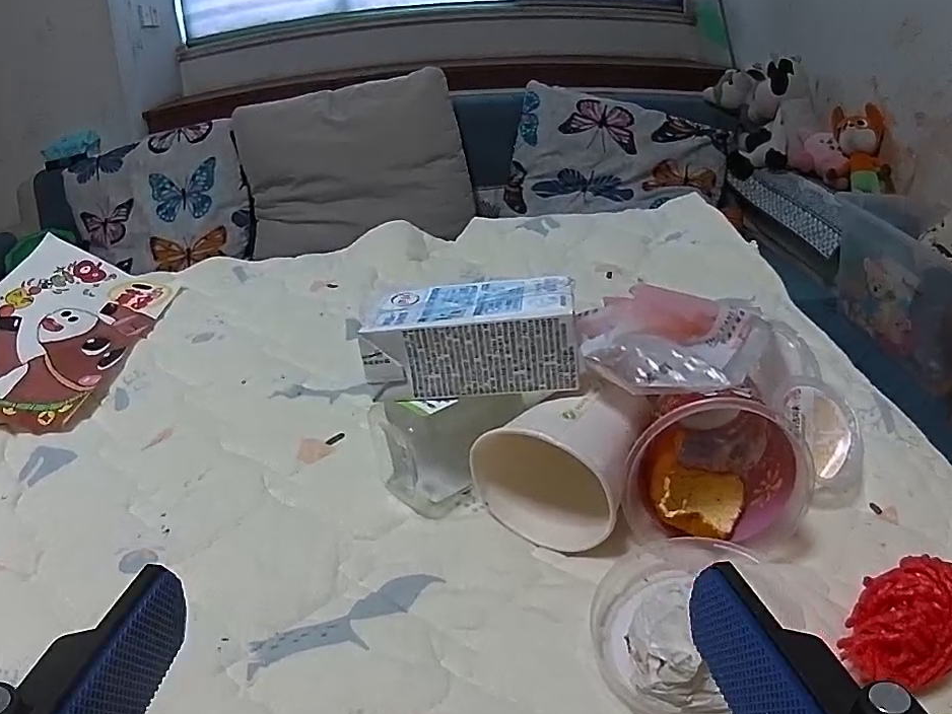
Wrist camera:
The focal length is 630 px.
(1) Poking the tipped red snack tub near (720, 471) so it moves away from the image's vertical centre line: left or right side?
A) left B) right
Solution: A)
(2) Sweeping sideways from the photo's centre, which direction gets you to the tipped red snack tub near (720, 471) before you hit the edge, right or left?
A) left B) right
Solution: B)
